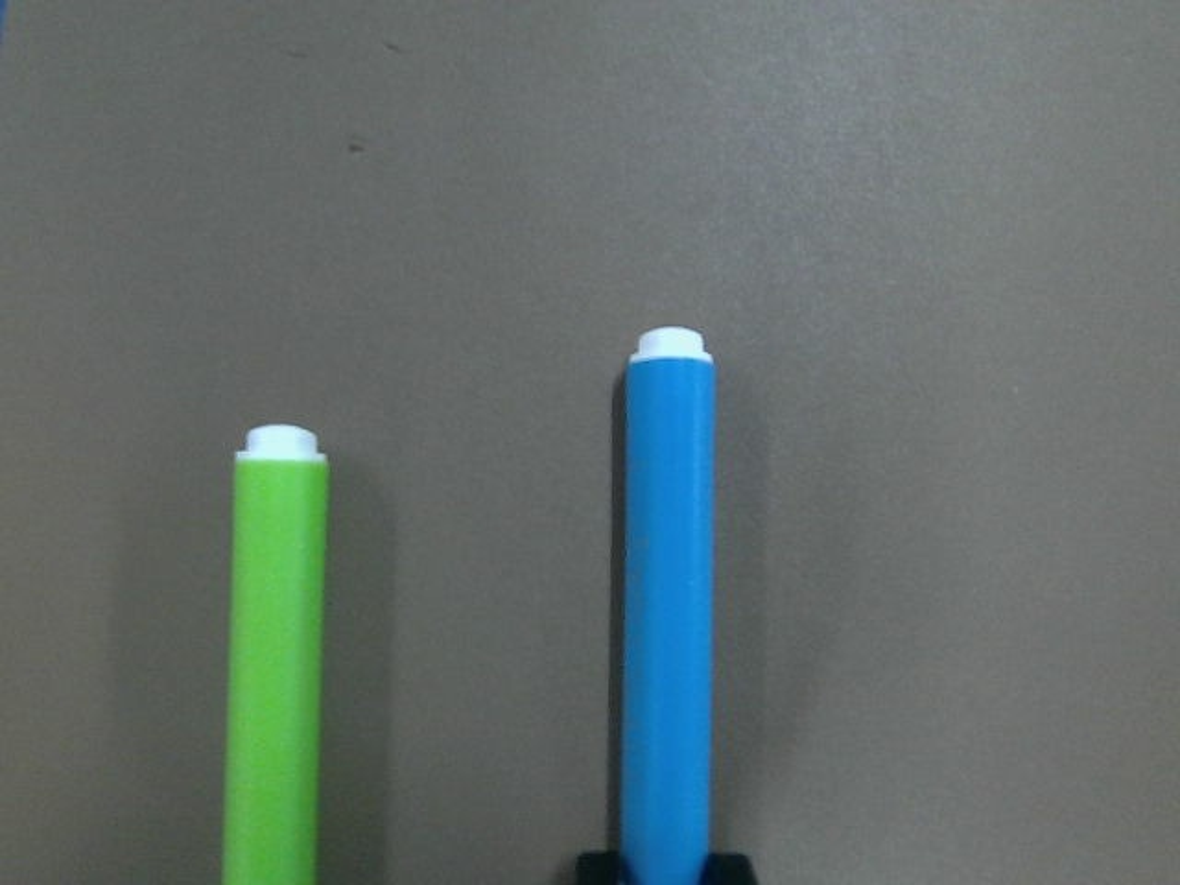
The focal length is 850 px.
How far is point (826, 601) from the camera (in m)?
0.161
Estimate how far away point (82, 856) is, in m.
0.153
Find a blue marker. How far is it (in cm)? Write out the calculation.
Position in the image: (670, 373)
Endpoints: (625, 605), (710, 606)
Size in pixels = sqrt((710 - 625)^2 + (606 - 605)^2) = 85 px
True size: about 1.5 cm
Distance = focal length * true size / size in pixels = 850 * 1.5 / 85 = 15.0 cm
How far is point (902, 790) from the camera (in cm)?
15.9
